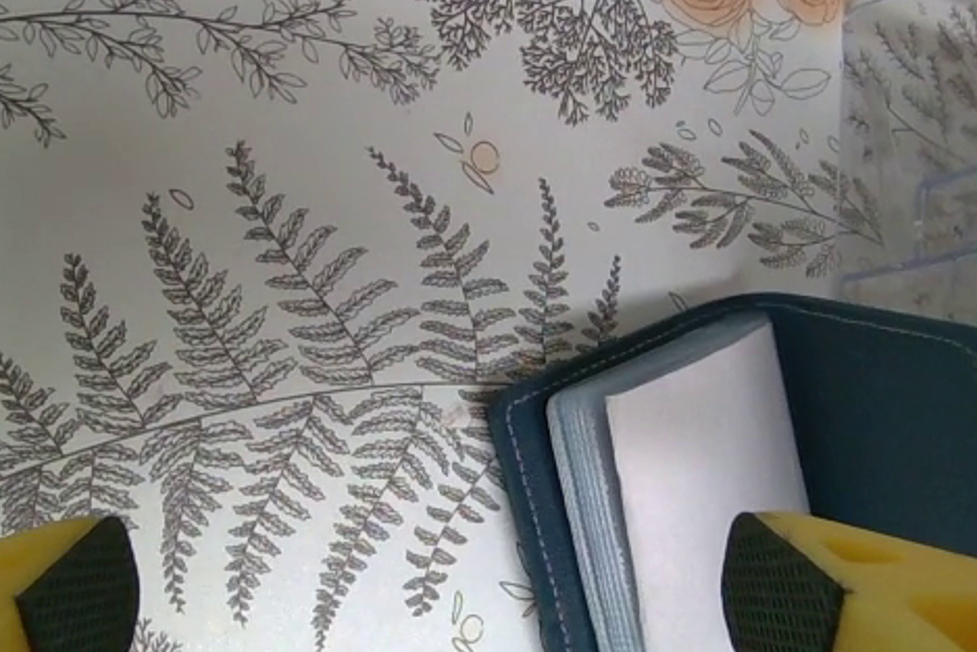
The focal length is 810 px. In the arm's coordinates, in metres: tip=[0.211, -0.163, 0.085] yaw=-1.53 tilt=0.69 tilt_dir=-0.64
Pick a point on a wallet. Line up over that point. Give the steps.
Wallet: pixel (898, 398)
Where the gripper would land: (255, 454)
Offset right in the picture ≈ 0.122 m
Offset up in the picture ≈ 0.007 m
Picture right, in the arm's axes = (cos(yaw), sin(yaw)) = (cos(-1.53), sin(-1.53)) = (0.041, -0.999)
Picture up, in the arm's axes = (-sin(yaw), cos(yaw)) = (0.999, 0.041)
Move = offset right × picture right + offset up × picture up = 0.122 × (0.041, -0.999) + 0.007 × (0.999, 0.041) = (0.012, -0.122) m
Target = tip + move = (0.211, -0.163) + (0.012, -0.122) = (0.223, -0.285) m
Distance to move = √(0.012² + (-0.122)²) = 0.123 m
Already lined up (within 0.02 m)? 0.123 ≥ 0.02, so no
